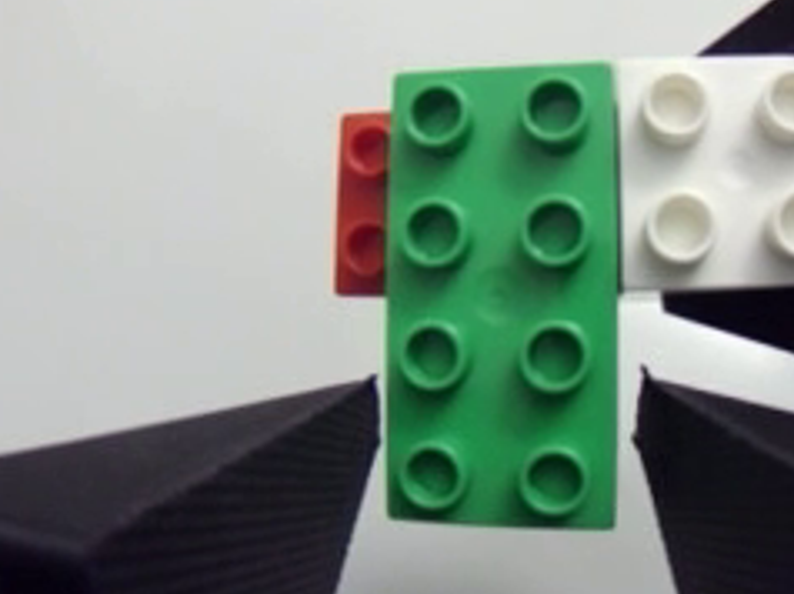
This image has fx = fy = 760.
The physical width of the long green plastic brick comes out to 1.2 in.
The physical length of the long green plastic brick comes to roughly 2.3 in.
